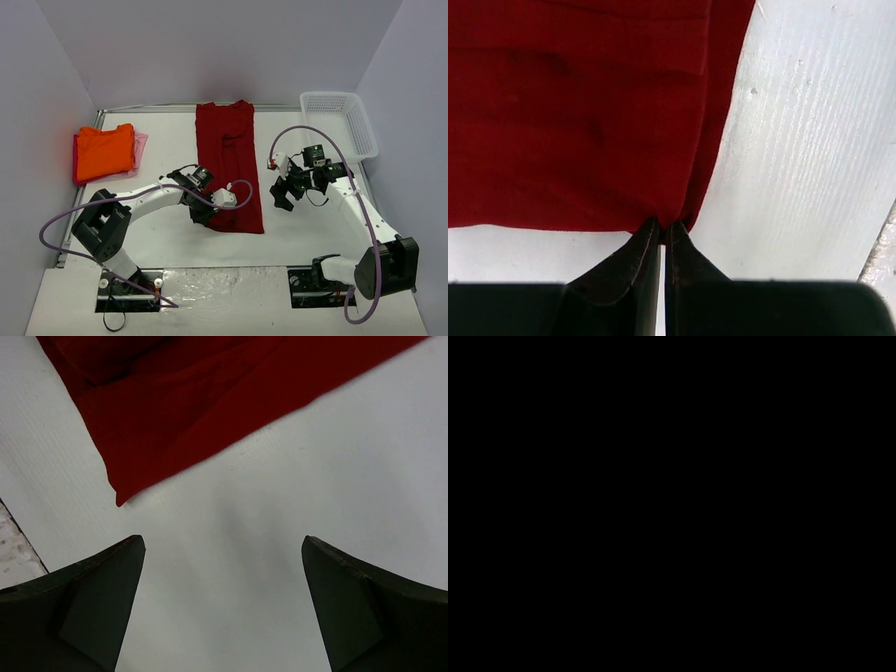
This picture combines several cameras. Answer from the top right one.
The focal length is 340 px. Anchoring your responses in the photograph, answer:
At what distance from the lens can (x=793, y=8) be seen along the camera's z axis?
15.0 centimetres

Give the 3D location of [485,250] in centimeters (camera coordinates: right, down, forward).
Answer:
(-9.3, 4.1, 16.6)

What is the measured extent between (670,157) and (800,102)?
7.1 centimetres

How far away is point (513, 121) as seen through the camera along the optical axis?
0.145m

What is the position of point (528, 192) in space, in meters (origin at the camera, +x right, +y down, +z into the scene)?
(-0.066, 0.011, 0.155)

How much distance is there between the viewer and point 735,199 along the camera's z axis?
18.0 cm

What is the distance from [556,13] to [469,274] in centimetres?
13.3

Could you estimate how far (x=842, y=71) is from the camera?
0.165 meters

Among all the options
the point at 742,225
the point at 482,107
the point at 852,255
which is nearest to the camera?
the point at 482,107

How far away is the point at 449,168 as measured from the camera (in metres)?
0.150

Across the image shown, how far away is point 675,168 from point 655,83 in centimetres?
3.7

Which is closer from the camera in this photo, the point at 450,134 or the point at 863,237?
the point at 450,134

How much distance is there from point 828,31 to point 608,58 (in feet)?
0.329

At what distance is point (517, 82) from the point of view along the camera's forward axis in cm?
14.2

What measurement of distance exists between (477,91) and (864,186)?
202 mm

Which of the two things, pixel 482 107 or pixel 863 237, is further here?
pixel 863 237

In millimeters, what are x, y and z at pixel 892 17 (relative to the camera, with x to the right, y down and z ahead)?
(103, -70, 159)

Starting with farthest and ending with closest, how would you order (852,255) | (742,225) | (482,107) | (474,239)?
(852,255), (742,225), (474,239), (482,107)

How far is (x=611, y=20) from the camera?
138mm

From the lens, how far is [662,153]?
15.0 centimetres

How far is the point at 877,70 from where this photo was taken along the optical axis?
0.550ft

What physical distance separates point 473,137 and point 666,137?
3.26 inches
